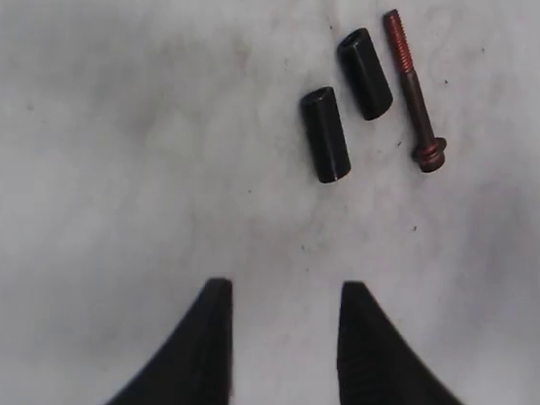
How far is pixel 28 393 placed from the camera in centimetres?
17.4

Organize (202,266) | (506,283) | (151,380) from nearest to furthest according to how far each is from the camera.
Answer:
(151,380) → (202,266) → (506,283)

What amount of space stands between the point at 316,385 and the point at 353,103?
0.438 ft

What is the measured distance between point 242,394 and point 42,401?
0.080m

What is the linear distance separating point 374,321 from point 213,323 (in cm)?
3.5

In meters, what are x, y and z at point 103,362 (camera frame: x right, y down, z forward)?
(-0.061, 0.059, 0.184)

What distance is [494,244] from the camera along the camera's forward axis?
281mm

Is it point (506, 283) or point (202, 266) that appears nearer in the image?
point (202, 266)

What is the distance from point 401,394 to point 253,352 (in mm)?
135

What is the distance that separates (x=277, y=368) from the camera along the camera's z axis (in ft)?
0.729

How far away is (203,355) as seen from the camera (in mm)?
103

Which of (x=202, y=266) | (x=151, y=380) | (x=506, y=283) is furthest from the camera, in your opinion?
(x=506, y=283)

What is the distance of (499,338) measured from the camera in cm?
29.4

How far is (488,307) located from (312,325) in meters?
0.124

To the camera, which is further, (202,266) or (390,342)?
(202,266)

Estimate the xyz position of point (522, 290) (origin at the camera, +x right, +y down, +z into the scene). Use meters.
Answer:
(0.156, 0.054, 0.299)

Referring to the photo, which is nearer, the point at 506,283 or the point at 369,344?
the point at 369,344

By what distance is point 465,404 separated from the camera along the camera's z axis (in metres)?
0.078

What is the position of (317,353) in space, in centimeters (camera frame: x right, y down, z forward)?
(2.2, 7.0, 23.0)

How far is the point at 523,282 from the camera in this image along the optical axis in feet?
0.979

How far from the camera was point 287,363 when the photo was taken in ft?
0.735

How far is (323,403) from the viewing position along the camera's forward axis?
23.7 centimetres
